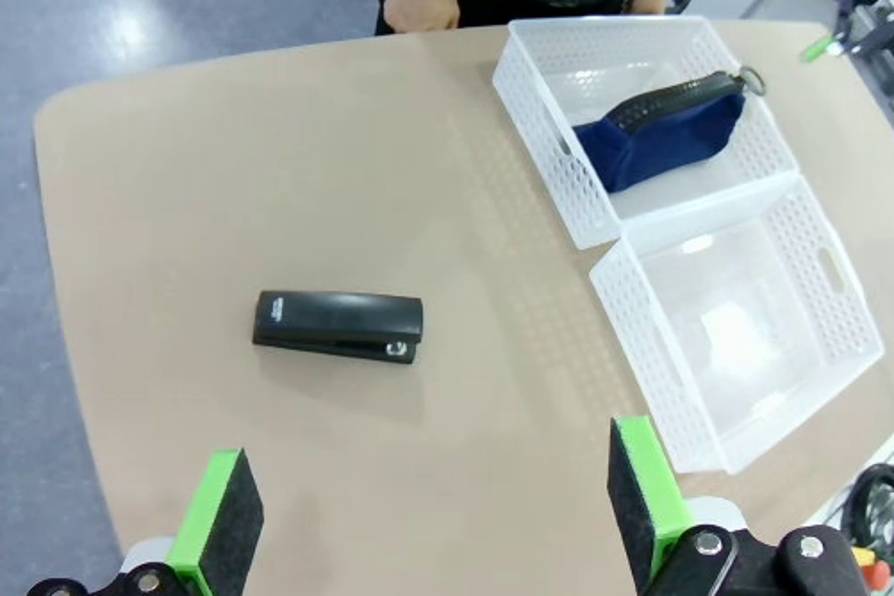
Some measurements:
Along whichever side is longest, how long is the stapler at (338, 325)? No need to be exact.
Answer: approx. 0.11m
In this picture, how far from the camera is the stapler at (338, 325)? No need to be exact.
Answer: approx. 0.43m
